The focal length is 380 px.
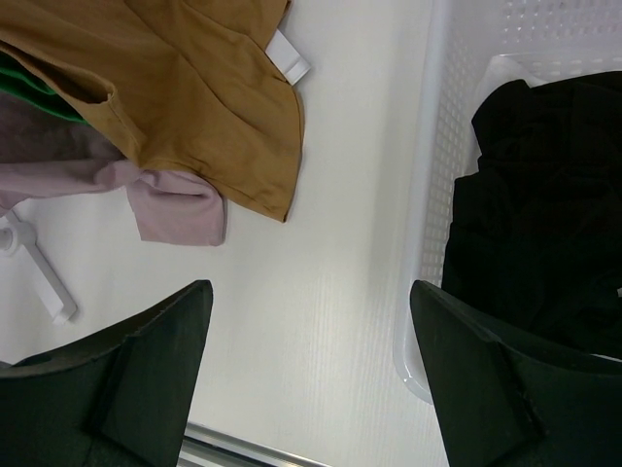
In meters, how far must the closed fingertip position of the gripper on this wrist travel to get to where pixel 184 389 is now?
0.06

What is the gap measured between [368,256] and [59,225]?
503mm

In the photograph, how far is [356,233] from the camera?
414mm

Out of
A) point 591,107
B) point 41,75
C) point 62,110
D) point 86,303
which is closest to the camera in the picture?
point 591,107

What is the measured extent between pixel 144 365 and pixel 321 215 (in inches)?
13.73

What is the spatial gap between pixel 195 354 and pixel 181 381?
15 millimetres

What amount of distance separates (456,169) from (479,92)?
0.262 ft

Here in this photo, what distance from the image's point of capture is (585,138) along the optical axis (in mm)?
264

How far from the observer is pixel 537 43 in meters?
0.34

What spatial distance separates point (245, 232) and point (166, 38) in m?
0.26

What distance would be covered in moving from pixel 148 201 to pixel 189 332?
0.43 metres

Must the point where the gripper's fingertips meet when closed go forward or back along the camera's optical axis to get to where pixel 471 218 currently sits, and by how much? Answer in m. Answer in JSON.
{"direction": "forward", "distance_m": 0.169}

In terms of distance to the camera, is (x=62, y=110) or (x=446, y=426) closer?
(x=446, y=426)

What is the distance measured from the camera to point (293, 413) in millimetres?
429

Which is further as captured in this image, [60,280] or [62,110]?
[60,280]

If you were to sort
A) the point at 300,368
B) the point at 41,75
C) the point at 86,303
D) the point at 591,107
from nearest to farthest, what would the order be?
the point at 591,107, the point at 41,75, the point at 300,368, the point at 86,303

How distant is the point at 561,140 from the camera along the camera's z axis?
275 millimetres

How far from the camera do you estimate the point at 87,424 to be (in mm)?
68

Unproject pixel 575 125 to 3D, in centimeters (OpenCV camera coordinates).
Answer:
(18.6, -8.0, 26.8)

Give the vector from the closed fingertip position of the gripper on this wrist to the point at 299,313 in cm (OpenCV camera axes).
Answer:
(-1.5, 6.7, 28.5)

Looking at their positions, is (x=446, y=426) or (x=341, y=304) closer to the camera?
(x=446, y=426)

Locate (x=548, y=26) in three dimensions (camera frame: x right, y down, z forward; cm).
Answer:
(20.4, -18.4, 32.8)

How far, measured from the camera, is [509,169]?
11.48 inches

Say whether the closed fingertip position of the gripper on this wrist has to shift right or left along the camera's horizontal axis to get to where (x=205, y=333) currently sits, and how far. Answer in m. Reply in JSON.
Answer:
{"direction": "left", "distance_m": 0.038}

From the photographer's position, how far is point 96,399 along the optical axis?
0.232 ft

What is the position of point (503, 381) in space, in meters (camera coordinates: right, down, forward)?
(0.039, 0.030, 0.078)

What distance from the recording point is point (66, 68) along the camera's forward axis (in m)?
0.30
